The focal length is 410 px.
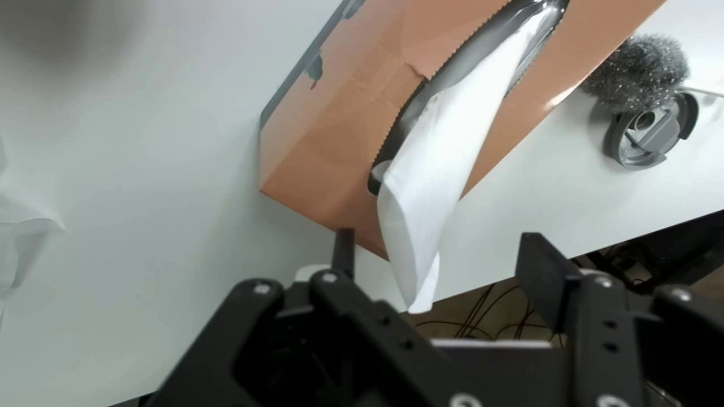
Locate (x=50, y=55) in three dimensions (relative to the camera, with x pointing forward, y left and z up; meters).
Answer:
(0.292, 0.221, 0.106)

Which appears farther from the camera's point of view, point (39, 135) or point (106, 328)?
point (106, 328)

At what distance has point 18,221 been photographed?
1.047ft

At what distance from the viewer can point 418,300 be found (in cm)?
17.0

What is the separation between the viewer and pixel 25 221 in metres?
0.33

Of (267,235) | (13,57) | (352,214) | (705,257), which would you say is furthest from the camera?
(705,257)

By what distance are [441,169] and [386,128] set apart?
74 millimetres

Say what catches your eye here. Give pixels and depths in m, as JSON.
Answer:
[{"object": "grey lid", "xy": [650, 135], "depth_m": 0.424}]

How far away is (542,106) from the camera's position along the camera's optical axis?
252 millimetres

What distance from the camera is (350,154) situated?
242 millimetres

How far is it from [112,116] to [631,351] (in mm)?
359

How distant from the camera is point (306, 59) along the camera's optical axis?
305mm

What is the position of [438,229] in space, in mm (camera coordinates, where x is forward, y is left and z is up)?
(170, -31, -10)

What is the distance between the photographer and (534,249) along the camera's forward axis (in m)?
0.15

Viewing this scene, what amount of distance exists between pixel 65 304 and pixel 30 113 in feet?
0.67

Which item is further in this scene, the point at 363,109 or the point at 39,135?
the point at 39,135

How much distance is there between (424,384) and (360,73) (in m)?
0.18

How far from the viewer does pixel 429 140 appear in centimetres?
17.8
